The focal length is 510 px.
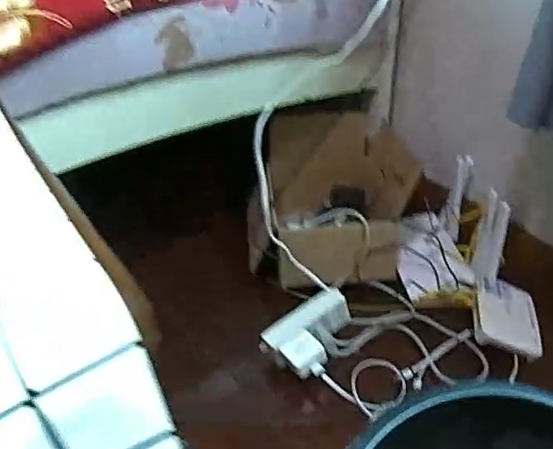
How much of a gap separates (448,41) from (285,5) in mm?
316

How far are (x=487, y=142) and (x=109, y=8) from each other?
673 millimetres

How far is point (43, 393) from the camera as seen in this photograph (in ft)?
0.43

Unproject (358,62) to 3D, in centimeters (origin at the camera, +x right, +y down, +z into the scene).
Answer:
(14.8, -31.7, 94.5)

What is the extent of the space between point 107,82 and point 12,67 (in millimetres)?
145

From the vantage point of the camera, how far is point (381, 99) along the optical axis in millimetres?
1029

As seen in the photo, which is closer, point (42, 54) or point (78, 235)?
point (78, 235)

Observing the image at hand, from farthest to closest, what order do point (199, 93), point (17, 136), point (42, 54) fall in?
point (199, 93), point (42, 54), point (17, 136)

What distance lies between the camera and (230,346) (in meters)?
0.74

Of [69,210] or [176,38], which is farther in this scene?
[176,38]

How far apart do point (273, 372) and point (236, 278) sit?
0.23m

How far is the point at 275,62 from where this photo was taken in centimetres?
83.8

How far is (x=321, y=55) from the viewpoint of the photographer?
0.88 meters

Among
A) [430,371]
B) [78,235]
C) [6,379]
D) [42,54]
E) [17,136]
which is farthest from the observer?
[430,371]

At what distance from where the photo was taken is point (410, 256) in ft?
2.82

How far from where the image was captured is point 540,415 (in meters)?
0.34

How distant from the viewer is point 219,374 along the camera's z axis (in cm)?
69.5

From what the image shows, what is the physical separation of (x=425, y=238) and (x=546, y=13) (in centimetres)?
46.4

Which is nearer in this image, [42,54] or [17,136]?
[17,136]

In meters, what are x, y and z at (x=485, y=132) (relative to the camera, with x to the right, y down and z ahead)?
(0.376, -0.182, 0.877)

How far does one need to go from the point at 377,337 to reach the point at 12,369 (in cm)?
65.5

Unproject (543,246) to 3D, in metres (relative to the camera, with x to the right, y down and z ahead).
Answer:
(0.470, 0.024, 0.819)

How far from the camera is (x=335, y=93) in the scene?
3.106ft
